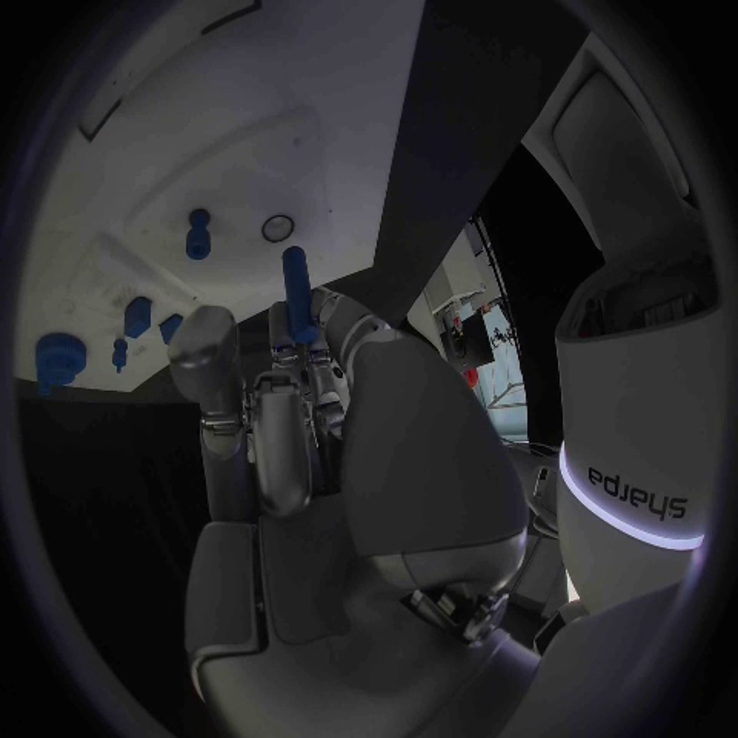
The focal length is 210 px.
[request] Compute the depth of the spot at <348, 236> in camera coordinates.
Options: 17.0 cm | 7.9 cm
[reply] 17.0 cm
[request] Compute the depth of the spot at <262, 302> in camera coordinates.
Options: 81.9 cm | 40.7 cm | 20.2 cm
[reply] 20.2 cm
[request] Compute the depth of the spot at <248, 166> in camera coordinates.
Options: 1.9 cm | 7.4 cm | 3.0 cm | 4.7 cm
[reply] 7.4 cm
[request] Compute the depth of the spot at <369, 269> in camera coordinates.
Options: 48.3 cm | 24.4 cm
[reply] 24.4 cm
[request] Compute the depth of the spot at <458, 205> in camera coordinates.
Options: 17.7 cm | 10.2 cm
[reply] 17.7 cm
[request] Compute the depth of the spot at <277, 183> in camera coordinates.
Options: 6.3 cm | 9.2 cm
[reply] 9.2 cm
